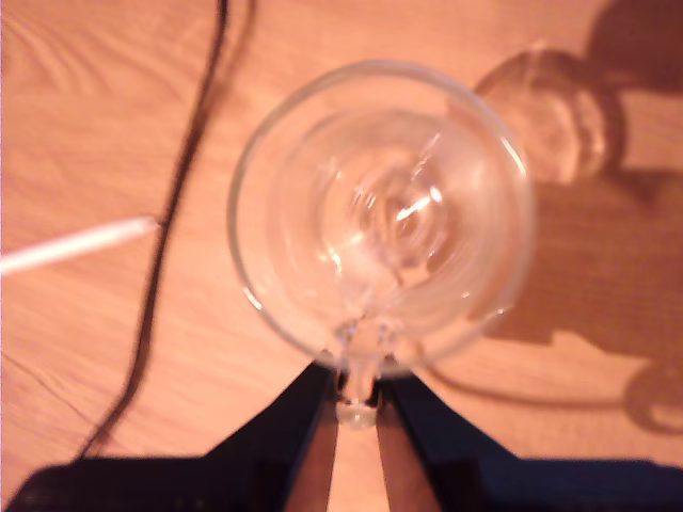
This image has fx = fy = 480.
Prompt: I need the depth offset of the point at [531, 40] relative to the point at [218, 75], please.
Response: -0.04 meters

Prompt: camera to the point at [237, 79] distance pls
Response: 0.22 meters

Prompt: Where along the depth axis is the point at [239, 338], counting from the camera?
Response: 0.24 meters

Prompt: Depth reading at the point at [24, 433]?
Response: 0.28 meters

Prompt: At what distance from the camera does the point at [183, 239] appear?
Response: 0.24 meters

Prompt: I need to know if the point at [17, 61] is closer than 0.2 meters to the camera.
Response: nope

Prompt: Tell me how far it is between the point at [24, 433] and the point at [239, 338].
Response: 0.16 meters

